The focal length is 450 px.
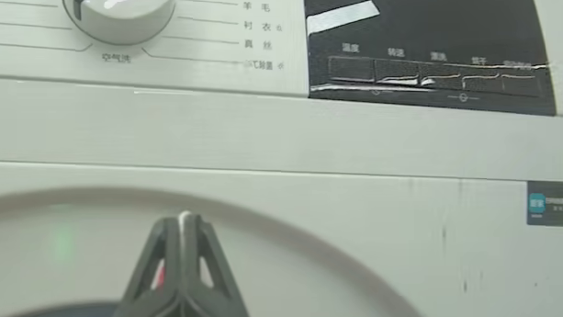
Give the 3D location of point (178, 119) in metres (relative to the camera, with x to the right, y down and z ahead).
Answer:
(-0.050, -0.019, 0.219)

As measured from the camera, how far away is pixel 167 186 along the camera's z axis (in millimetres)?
213

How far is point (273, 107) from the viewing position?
0.777ft

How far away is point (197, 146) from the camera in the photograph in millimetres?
220

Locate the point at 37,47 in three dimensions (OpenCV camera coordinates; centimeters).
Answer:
(-11.4, -5.3, 20.1)

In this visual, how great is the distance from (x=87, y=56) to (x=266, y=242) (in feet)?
0.427

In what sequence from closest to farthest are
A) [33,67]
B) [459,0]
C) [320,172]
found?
[33,67] < [320,172] < [459,0]

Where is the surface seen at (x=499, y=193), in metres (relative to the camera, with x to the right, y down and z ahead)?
(0.120, 0.021, 0.280)

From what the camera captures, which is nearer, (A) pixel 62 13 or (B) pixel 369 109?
(A) pixel 62 13

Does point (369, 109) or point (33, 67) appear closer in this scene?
point (33, 67)

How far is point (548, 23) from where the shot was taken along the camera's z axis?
1.039 ft

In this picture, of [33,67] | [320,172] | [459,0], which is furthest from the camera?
[459,0]

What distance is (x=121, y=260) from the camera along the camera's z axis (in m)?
0.217

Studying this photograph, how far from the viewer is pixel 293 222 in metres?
0.234

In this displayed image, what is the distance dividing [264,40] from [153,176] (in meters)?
0.091

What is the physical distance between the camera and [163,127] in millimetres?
216

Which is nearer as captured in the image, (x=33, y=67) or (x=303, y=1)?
(x=33, y=67)

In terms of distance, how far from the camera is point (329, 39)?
0.841 ft

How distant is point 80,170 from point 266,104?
0.322 feet

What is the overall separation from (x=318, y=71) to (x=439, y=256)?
12.0cm

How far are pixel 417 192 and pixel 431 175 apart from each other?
0.042ft

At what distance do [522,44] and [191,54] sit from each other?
0.200 metres

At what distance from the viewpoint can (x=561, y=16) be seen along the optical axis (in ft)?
1.060
